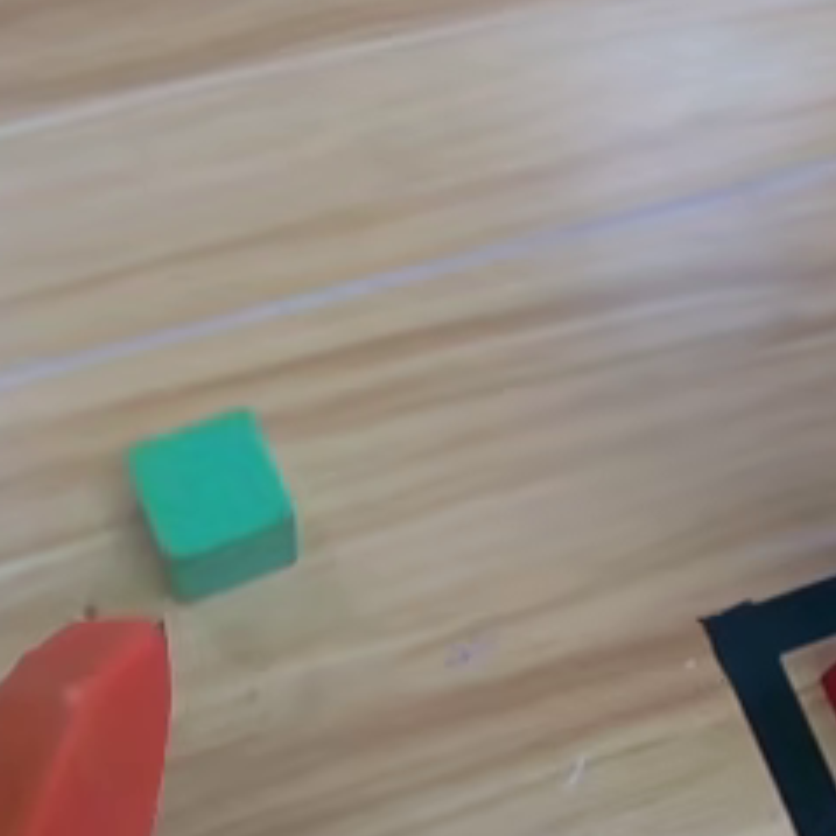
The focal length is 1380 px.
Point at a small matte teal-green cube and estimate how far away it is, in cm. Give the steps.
Position in the image: (208, 487)
Edge pixels: (187, 429), (246, 583)
Apparent size = sqrt((246 - 187)**2 + (583 - 429)**2) = 165 px
Real size ~ 5.2 cm
Depth = focal length * real size / apparent size = 1380 * 5.2 / 165 = 43.5 cm
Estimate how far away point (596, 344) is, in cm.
49.4
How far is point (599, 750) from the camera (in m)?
0.44
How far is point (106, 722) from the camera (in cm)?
11.3
